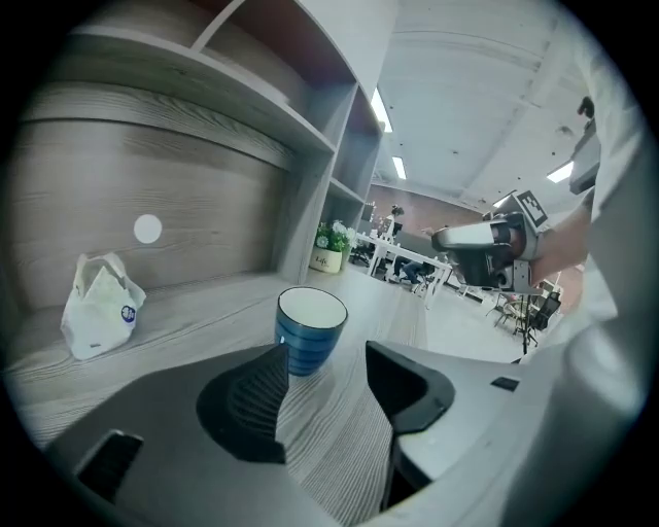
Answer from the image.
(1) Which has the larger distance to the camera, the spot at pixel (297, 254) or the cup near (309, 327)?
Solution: the spot at pixel (297, 254)
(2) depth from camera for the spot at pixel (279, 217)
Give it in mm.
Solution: 411 mm
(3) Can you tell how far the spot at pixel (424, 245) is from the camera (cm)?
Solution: 221.2 cm
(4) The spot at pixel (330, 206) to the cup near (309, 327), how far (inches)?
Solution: 21.5 in
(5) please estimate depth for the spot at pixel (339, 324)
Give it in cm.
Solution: 14.7 cm
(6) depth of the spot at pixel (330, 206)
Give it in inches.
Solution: 23.5 in
